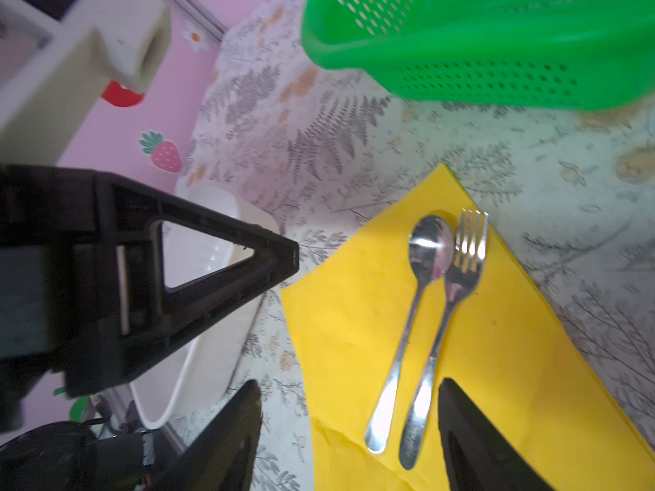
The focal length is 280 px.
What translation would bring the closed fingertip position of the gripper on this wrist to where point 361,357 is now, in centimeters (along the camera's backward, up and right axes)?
(-12.7, -3.6, 2.1)

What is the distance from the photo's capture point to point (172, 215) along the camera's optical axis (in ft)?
0.361

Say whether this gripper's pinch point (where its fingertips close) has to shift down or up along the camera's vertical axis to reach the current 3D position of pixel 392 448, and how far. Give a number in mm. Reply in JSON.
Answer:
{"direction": "down", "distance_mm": 82}

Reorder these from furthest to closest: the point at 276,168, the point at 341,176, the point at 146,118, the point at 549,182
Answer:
the point at 146,118 > the point at 276,168 > the point at 341,176 > the point at 549,182

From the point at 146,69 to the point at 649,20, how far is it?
6.99 inches

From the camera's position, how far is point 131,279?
4.08 inches

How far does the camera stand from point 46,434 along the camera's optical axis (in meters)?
0.340

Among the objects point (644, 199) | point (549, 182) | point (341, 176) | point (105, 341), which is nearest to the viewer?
point (105, 341)

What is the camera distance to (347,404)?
0.723 ft

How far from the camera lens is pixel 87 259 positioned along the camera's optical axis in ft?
0.283

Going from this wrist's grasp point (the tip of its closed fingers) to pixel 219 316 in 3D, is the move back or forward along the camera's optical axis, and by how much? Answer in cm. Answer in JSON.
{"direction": "forward", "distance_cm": 2.6}

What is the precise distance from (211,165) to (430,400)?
1.642ft

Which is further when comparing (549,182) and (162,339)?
(549,182)

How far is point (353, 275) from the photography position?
0.246 metres

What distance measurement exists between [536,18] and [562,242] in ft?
0.374

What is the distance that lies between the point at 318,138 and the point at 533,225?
0.798 feet

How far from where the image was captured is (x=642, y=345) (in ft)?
0.405

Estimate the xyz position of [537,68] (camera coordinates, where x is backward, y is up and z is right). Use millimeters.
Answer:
(-135, 88, 112)

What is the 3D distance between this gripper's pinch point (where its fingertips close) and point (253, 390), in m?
0.031

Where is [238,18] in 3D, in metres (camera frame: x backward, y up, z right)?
(-0.646, 0.494, -0.204)

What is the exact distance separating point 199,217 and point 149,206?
0.018 m

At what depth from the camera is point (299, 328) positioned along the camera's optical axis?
0.270 metres

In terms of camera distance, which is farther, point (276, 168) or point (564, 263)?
point (276, 168)

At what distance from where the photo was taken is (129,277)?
0.103 meters

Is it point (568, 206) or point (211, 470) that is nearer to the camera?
point (211, 470)

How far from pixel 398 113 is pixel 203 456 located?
10.70 inches

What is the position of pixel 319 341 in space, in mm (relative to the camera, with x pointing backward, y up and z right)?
(-253, -81, -6)
